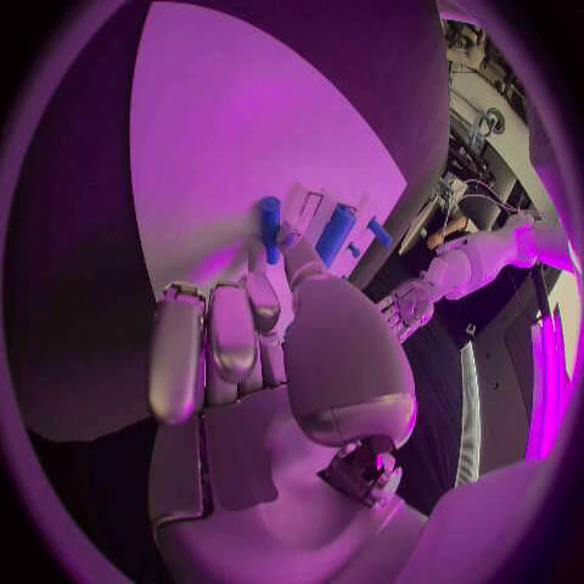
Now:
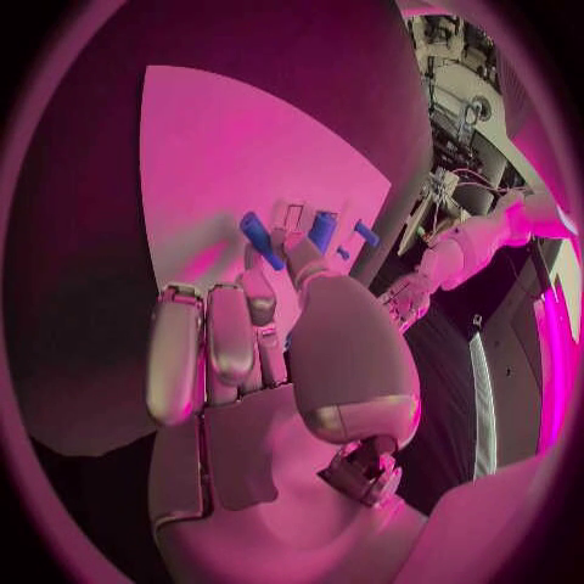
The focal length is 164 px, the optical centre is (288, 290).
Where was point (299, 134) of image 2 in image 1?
[326, 112]
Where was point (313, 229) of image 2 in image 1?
[331, 222]
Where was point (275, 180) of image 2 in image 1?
[294, 162]
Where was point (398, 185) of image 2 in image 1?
[413, 185]
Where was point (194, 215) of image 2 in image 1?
[194, 194]
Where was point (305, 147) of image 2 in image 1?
[331, 129]
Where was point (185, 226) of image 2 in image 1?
[183, 207]
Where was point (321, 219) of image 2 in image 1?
[340, 213]
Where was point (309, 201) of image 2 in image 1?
[328, 191]
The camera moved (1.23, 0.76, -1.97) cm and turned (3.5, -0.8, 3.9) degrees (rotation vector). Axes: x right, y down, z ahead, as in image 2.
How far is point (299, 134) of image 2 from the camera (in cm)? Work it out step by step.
Same point in image 1: (326, 112)
Lens distortion: too large to triangulate
Estimated depth ≈ 11.7 cm
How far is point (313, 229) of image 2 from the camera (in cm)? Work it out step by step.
Same point in image 1: (331, 222)
Lens distortion: too large to triangulate
Estimated depth ≈ 17.0 cm
